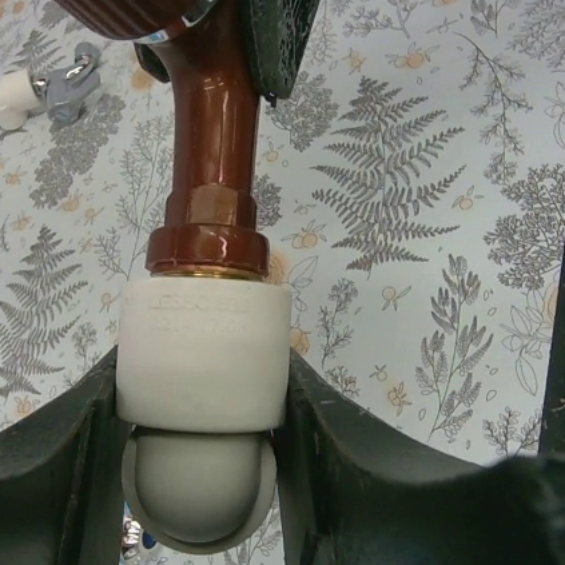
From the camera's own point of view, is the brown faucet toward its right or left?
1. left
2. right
1. left
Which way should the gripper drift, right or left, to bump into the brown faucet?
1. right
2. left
2. left
